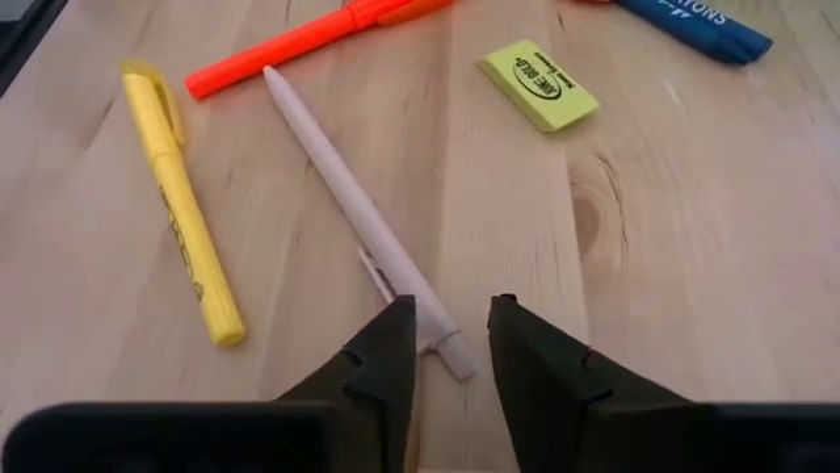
Prompt: To drop the yellow highlighter near (181, 202) out of the shot soonest, which way should the camera pan, right or left?
Response: right

Prompt: Wedging a spacer between the orange marker near (316, 41) and the yellow highlighter near (181, 202), should it be placed just left or right of the yellow highlighter near (181, 202) in the image?
Response: right

